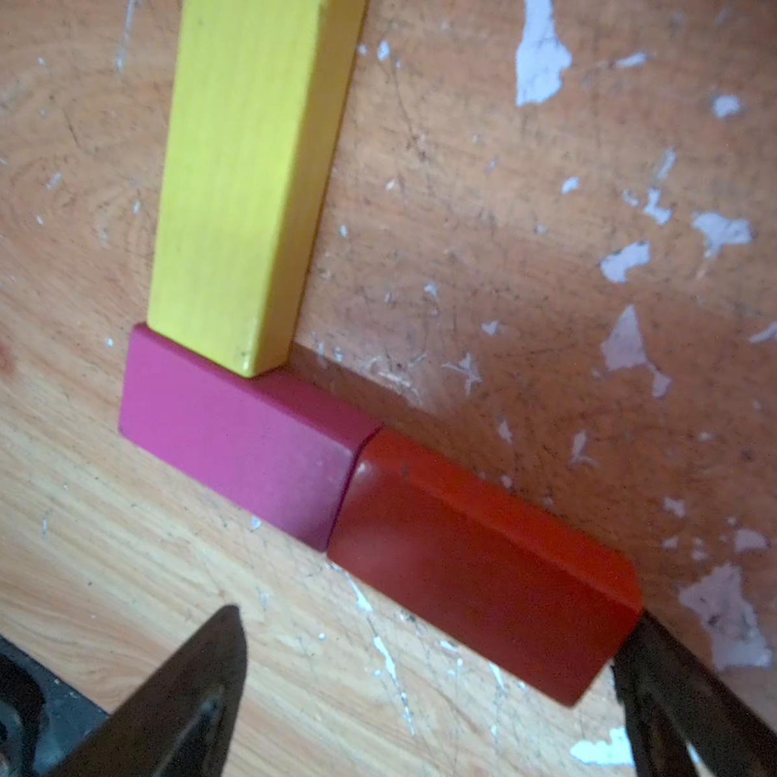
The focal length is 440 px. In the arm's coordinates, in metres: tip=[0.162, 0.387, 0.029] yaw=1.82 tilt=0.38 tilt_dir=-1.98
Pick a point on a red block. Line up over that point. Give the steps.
Red block: at (484, 572)
Where the gripper would land: (430, 627)
Offset right in the picture ≈ 0.011 m
Offset up in the picture ≈ 0.017 m
Picture right, in the arm's axes = (cos(yaw), sin(yaw)) = (cos(1.82), sin(1.82)) = (-0.247, 0.969)
Picture up, in the arm's axes = (-sin(yaw), cos(yaw)) = (-0.969, -0.247)
Move = offset right · picture right + offset up · picture up = 0.011 · (-0.247, 0.969) + 0.017 · (-0.969, -0.247) = (-0.019, 0.006) m
New position = tip + move = (0.162, 0.387) + (-0.019, 0.006) = (0.143, 0.393) m
Length of the move = √((-0.019)² + 0.006²) = 0.01992 m
Lined up already (within 0.02 m)? 0.01992 < 0.02, so yes
